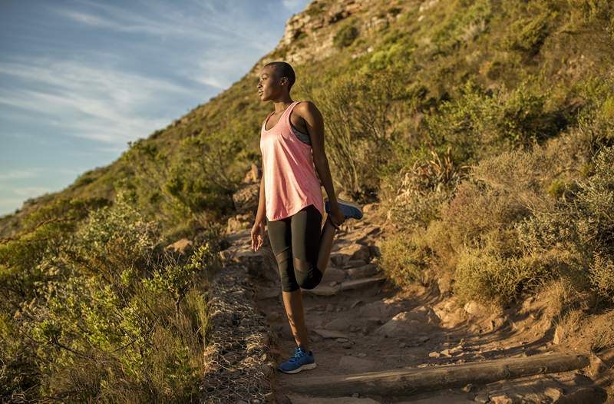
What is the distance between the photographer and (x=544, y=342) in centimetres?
349

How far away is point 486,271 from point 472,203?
1.19 m

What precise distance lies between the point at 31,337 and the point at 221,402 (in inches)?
97.5

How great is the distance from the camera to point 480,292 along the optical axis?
4.24 m

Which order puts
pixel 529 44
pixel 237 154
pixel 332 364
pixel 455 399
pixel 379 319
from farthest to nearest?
pixel 237 154 → pixel 529 44 → pixel 379 319 → pixel 332 364 → pixel 455 399

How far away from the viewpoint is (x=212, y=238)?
712 centimetres

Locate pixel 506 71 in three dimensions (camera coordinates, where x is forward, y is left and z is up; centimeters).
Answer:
(976, -494, 321)

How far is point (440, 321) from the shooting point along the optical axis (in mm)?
4465

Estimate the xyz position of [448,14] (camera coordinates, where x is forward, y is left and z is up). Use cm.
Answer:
(1934, -694, 919)

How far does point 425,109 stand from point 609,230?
7.38 metres

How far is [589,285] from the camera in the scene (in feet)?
11.4

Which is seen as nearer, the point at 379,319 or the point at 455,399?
the point at 455,399

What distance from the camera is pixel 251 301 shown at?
4461mm

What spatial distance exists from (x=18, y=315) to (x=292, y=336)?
3.67m

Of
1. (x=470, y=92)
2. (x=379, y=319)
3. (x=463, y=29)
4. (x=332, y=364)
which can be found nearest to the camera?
(x=332, y=364)

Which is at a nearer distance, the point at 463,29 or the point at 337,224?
the point at 337,224

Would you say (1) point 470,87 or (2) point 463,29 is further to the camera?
(2) point 463,29

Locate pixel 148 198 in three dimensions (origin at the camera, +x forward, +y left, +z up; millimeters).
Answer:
(11453, 4596, 100)

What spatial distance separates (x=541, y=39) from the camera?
384 inches

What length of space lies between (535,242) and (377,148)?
193 inches

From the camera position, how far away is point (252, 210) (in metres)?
9.41

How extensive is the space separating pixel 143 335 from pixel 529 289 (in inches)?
145

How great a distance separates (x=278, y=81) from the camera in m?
3.01
